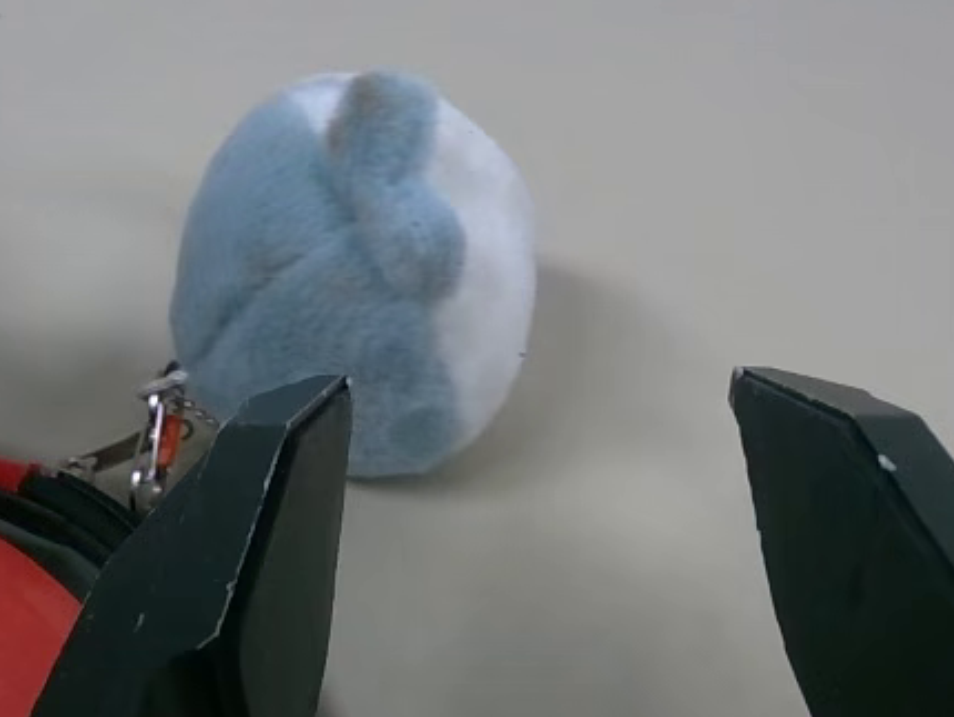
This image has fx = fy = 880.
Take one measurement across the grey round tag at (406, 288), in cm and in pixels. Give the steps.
Actual size ≈ 6.6 cm
Opposite edges: (195, 194), (527, 342)
Size in pixels = √((527 - 195)² + (342 - 194)²) = 363 px
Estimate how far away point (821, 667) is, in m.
0.079
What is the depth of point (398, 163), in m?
0.135
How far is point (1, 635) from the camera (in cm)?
14.7
